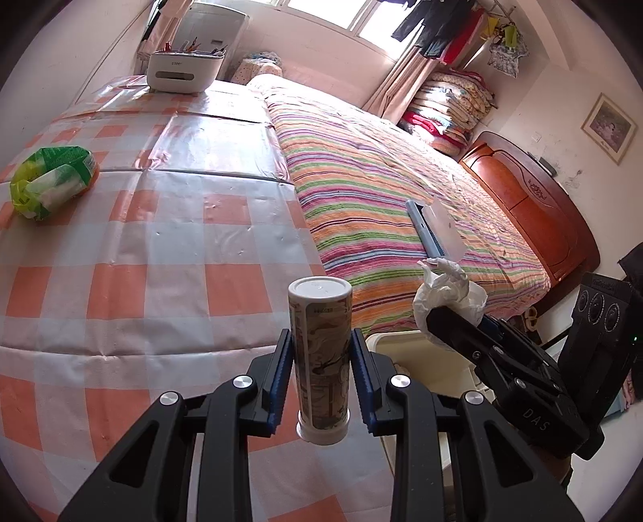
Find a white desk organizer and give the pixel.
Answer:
(183, 72)

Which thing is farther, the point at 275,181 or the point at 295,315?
the point at 275,181

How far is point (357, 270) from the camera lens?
322 millimetres

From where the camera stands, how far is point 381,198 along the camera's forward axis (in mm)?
459

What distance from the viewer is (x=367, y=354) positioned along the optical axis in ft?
0.317

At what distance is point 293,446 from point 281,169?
0.379 meters

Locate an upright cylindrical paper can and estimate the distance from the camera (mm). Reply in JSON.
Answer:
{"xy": [320, 353], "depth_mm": 105}

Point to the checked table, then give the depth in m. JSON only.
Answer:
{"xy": [140, 261], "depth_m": 0.183}

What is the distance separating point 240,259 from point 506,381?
238 millimetres

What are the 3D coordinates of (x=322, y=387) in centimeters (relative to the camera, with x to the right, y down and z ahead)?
(0.0, 5.5, 11.0)

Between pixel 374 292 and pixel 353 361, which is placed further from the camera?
pixel 374 292

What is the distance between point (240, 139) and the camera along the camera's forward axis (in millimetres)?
395

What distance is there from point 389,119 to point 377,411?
9.398ft

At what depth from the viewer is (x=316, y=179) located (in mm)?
427

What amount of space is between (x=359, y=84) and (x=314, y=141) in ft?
7.892

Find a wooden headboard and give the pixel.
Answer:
(534, 200)

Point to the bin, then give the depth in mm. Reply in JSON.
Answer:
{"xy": [418, 353], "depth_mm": 302}

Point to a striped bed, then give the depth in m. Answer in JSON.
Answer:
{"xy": [382, 180], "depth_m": 0.526}

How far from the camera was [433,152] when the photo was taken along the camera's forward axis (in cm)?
150.4

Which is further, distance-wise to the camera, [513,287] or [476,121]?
[476,121]

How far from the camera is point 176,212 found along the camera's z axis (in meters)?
0.234

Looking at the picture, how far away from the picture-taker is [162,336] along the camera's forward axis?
0.158 meters

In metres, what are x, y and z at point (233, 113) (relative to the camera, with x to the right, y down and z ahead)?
(-0.203, -0.368, 0.458)
